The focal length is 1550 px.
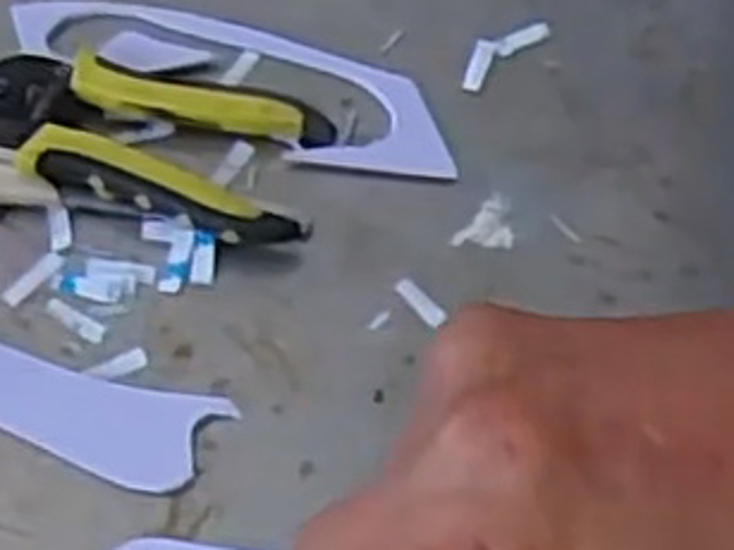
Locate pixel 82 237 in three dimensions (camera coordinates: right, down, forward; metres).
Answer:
(-0.103, -0.014, 0.566)

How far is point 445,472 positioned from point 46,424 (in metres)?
0.297

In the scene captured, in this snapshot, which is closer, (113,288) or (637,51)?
(113,288)

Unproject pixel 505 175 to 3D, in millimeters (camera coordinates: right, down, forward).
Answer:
(52, -37, 581)

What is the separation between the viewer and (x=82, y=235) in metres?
0.566

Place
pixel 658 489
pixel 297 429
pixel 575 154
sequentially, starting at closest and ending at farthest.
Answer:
pixel 658 489 → pixel 297 429 → pixel 575 154

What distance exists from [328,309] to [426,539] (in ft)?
0.964

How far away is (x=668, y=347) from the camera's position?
0.894 ft

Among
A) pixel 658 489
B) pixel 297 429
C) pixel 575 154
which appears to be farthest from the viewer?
pixel 575 154

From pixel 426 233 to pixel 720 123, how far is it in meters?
0.129

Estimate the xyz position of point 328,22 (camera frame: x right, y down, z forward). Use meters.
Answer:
(-0.015, -0.101, 0.618)

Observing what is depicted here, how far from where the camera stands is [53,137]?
1.830 feet

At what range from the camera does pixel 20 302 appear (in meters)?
0.551

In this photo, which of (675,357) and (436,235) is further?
(436,235)

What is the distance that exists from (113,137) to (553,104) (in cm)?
17.0

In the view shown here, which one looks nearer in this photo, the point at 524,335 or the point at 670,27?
the point at 524,335

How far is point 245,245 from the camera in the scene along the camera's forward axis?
1.841ft

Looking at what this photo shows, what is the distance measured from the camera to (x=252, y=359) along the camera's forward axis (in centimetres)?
54.2

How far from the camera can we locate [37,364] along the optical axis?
0.537 meters

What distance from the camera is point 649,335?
278mm

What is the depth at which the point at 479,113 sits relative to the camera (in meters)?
0.599

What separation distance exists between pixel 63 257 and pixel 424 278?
0.130 meters

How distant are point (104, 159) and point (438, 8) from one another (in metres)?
0.155
